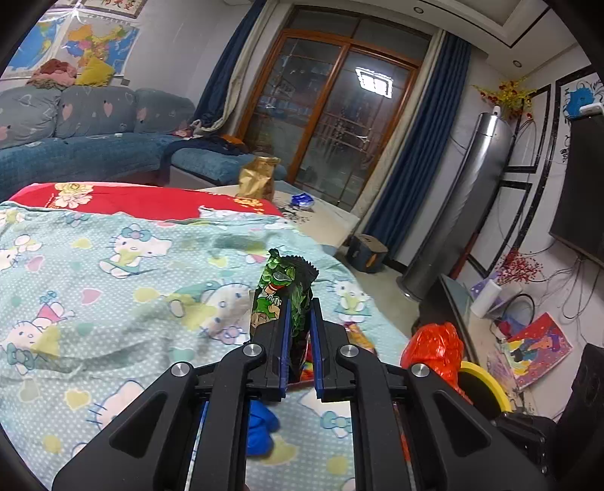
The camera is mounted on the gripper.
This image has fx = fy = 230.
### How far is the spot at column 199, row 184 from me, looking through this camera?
About 1.60 metres.

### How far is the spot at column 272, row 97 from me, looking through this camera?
About 2.31 metres.

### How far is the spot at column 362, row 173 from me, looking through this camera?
About 2.31 metres.

